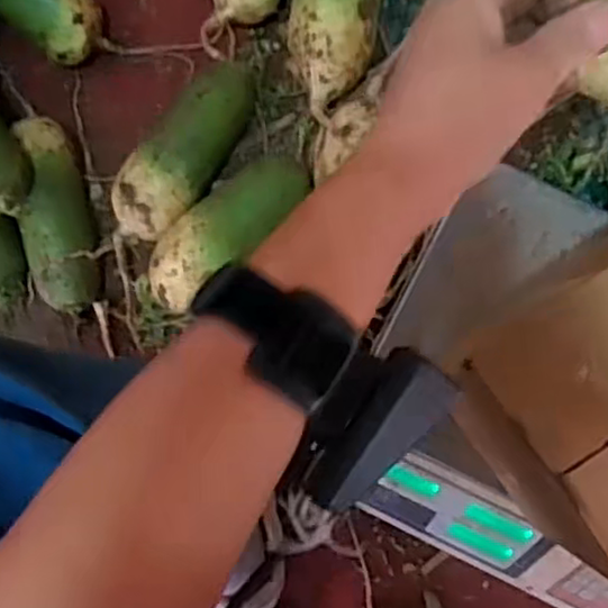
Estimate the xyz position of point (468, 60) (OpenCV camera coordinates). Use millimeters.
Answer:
(59, -89, 298)

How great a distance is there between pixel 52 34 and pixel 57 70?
0.158ft

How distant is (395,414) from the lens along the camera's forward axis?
0.943 ft

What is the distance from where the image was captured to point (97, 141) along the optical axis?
71.1 centimetres

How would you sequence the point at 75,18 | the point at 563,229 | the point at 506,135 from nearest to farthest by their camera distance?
the point at 506,135 → the point at 563,229 → the point at 75,18

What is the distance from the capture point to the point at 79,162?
69.5 cm

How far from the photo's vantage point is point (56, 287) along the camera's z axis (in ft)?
2.100

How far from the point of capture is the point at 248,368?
0.842ft

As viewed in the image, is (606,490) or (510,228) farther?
(510,228)

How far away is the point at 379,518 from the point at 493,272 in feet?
0.782

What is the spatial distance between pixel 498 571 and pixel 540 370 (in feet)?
0.996

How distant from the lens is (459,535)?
0.637m

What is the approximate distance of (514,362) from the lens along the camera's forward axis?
16.52 inches

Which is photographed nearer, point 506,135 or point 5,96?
point 506,135

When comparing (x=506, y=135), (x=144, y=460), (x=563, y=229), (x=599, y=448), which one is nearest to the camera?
(x=144, y=460)

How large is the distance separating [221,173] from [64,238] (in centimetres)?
15.1

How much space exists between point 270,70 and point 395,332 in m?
0.277

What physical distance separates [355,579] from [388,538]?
4.7 centimetres

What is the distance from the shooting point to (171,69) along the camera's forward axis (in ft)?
2.362

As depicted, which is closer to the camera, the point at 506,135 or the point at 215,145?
the point at 506,135

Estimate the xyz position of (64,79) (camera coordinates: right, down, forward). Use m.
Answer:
(-0.223, -0.206, 0.709)

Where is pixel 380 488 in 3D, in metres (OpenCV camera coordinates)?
(0.064, 0.157, 0.640)

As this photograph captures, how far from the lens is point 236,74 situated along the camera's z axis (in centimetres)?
65.2
